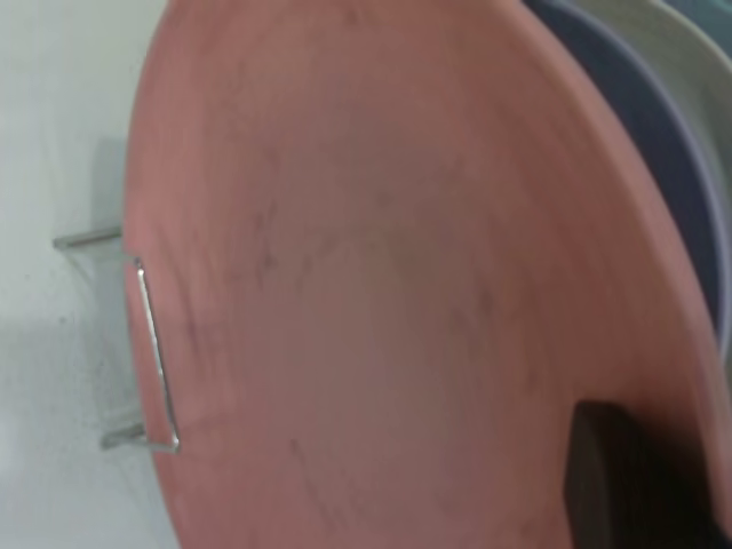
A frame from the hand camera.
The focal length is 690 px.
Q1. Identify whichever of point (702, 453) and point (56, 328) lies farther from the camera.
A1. point (56, 328)

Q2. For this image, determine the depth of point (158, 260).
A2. ~0.281 m

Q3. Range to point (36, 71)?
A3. ~0.293 m

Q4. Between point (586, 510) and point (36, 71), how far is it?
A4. ~0.285 m

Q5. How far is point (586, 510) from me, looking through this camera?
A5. ~0.091 m

